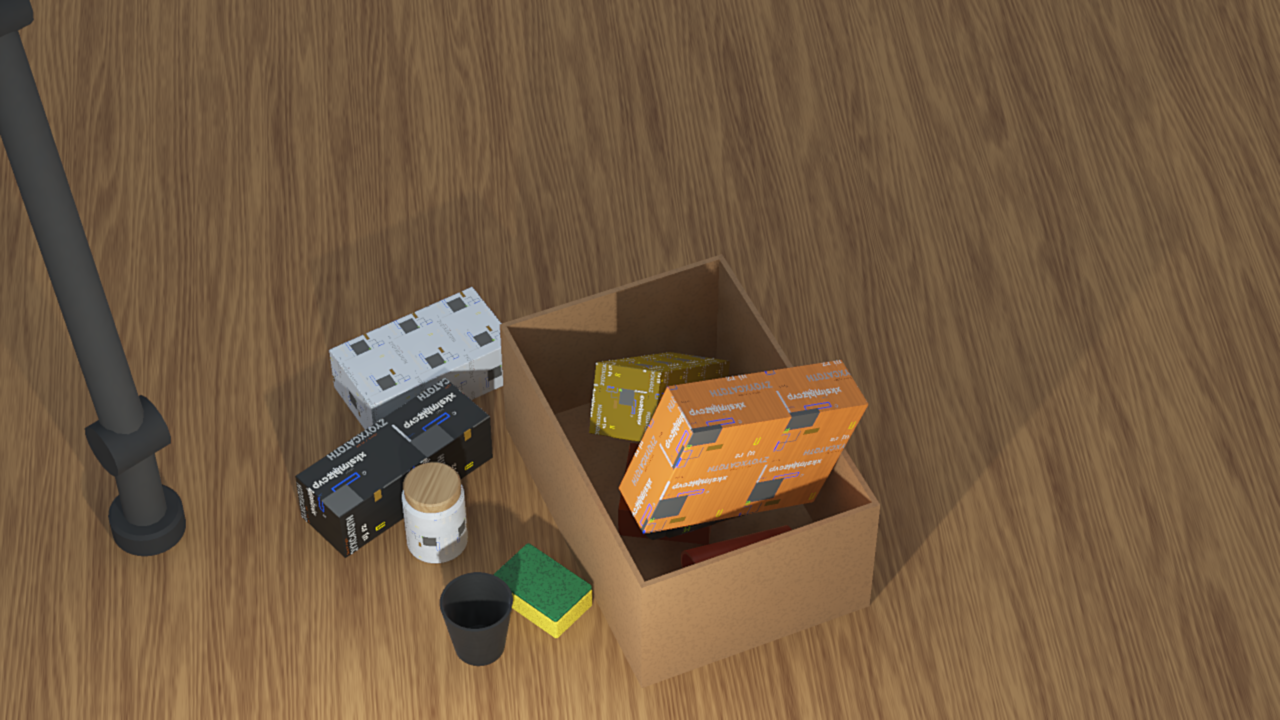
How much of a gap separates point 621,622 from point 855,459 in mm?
364

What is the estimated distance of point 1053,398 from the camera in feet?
9.568

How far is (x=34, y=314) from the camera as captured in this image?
300.5 centimetres

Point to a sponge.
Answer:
(545,590)

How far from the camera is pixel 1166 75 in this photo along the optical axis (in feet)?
10.741

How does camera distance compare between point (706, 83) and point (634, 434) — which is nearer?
point (634, 434)

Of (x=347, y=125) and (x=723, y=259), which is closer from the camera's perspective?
(x=723, y=259)

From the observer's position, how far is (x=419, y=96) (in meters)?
3.251

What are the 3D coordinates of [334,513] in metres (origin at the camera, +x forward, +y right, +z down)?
(2.721, -0.320, 0.161)

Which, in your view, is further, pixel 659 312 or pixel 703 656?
pixel 659 312

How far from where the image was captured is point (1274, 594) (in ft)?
8.970

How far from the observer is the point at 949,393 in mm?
2922

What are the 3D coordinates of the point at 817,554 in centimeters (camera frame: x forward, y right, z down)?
(261.5, 17.9, 19.6)

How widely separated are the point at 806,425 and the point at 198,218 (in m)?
0.908

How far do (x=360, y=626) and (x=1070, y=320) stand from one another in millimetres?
898

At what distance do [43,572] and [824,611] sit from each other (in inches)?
32.55

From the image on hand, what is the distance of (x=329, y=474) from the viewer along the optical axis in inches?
108.40

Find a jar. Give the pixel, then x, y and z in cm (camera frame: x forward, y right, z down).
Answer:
[434,513], at (270.1, -21.3, 15.9)

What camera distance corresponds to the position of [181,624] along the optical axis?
271.2 centimetres
